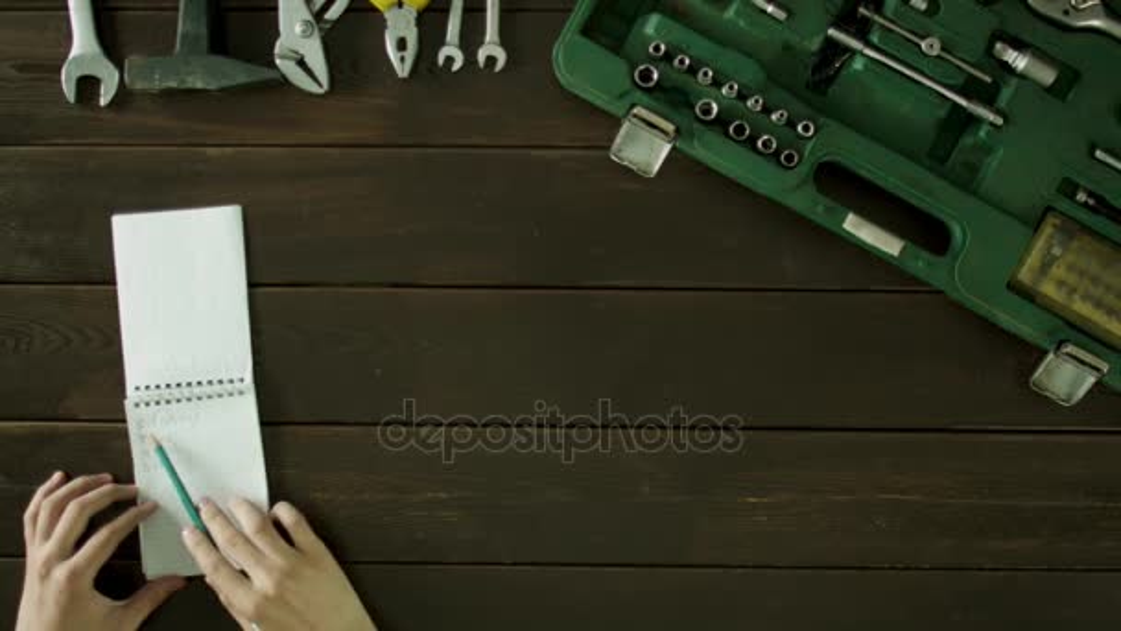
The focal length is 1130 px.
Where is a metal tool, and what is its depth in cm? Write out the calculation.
Location: (917, 76)
Edge pixels: (828, 30), (1003, 122)
Size in pixels = sqrt((1003 - 828)^2 + (122 - 30)^2) = 198 px
Actual size ≈ 15.0 cm
Depth = focal length * actual size / size in pixels = 1130 * 15.0 / 198 = 85.6 cm
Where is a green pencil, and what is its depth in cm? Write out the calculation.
Location: (177, 484)
Edge pixels: (150, 434), (205, 534)
Size in pixels = sqrt((205 - 150)^2 + (534 - 434)^2) = 114 px
Actual size ≈ 9.0 cm
Depth = focal length * actual size / size in pixels = 1130 * 9.0 / 114 = 89.2 cm
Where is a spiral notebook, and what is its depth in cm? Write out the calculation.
Location: (187, 366)
Edge pixels: (179, 211), (194, 572)
Size in pixels = sqrt((194 - 179)^2 + (572 - 211)^2) = 361 px
Actual size ≈ 29.0 cm
Depth = focal length * actual size / size in pixels = 1130 * 29.0 / 361 = 90.8 cm
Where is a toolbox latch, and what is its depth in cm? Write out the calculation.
Location: (1068, 375)
Edge pixels: (1031, 386), (1105, 362)
Size in pixels = sqrt((1105 - 1031)^2 + (386 - 362)^2) = 78 px
Actual size ≈ 6.1 cm
Depth = focal length * actual size / size in pixels = 1130 * 6.1 / 78 = 88.4 cm
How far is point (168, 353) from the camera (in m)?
0.903
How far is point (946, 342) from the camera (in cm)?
90.7
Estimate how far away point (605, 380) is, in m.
0.913
